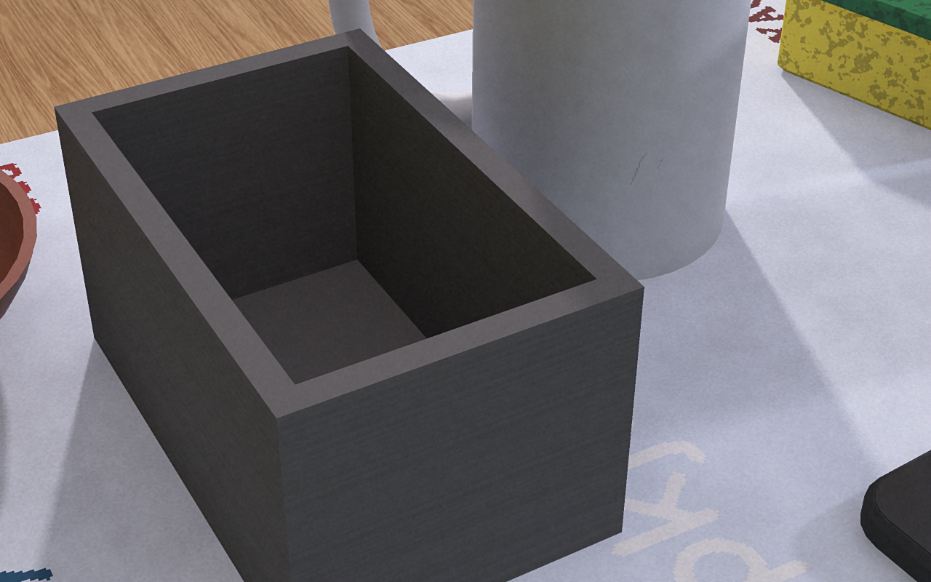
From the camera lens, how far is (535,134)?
372 millimetres

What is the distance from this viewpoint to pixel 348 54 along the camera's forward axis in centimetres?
35.8

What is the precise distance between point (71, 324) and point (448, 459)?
132 mm

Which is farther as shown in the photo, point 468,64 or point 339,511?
point 468,64

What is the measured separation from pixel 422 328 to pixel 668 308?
0.061 metres

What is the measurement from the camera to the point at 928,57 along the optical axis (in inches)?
17.21

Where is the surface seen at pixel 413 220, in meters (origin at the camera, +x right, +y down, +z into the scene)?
(-0.012, -0.016, 0.354)

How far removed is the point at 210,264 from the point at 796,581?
152 mm

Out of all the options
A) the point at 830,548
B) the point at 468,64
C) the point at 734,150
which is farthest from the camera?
the point at 468,64

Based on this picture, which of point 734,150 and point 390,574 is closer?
point 390,574

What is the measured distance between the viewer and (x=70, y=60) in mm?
2390

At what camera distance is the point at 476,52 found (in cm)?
38.1

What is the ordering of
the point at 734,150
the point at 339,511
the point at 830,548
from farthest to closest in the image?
the point at 734,150
the point at 830,548
the point at 339,511

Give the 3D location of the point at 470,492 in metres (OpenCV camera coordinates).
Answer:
(0.001, 0.037, 0.291)

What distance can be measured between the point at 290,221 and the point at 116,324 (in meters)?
0.052

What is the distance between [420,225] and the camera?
13.85 inches

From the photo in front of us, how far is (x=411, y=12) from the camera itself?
2523 millimetres

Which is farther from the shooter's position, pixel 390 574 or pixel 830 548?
pixel 830 548

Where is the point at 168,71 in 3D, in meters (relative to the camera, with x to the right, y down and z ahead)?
(-0.444, -0.327, 2.365)

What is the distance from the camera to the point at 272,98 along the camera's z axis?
354 mm

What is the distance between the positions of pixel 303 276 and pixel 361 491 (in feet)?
0.392

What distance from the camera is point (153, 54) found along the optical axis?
7.893ft

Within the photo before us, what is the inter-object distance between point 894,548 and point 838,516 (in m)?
0.016
